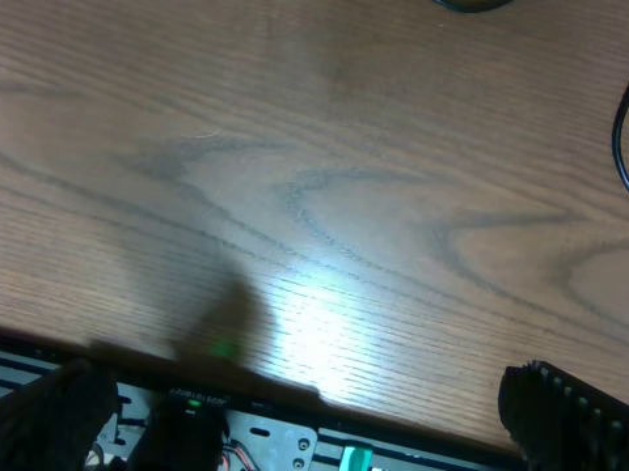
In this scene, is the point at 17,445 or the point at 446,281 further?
the point at 446,281

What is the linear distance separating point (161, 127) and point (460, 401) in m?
0.314

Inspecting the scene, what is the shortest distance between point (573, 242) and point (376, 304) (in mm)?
149

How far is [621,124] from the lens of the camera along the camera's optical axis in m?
0.284

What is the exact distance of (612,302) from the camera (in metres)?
0.319

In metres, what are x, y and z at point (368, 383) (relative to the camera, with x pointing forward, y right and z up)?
(0.346, 0.044, -0.121)

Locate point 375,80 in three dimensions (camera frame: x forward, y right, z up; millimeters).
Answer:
(285, 41, 104)

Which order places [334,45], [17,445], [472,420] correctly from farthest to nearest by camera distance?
[472,420] → [334,45] → [17,445]

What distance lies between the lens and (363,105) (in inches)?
11.41

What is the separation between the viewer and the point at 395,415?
0.352 metres

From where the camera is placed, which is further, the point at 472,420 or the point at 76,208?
the point at 472,420

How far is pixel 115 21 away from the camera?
0.282m

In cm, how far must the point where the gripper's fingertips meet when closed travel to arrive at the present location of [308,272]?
22.7

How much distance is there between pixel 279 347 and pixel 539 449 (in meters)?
0.270

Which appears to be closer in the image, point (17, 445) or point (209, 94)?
point (17, 445)

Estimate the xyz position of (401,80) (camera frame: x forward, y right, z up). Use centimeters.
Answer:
(28.5, 5.8, 10.4)

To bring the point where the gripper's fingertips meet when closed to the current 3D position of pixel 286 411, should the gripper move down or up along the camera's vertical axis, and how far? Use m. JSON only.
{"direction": "down", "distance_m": 0.108}

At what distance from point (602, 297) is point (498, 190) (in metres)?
0.117

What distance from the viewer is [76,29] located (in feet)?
0.931

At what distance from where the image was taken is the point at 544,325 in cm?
32.6

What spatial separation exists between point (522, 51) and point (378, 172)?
4.74 inches

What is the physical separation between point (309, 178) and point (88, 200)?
0.547 feet

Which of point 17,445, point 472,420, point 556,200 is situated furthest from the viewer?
point 472,420

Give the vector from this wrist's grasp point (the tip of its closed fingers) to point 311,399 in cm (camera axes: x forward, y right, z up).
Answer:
(25.6, -0.1, -10.2)

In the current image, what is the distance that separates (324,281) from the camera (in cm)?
32.4

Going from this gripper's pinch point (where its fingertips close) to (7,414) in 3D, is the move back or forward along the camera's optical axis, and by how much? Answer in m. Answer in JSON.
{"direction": "back", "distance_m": 0.031}

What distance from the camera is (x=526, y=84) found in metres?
0.282
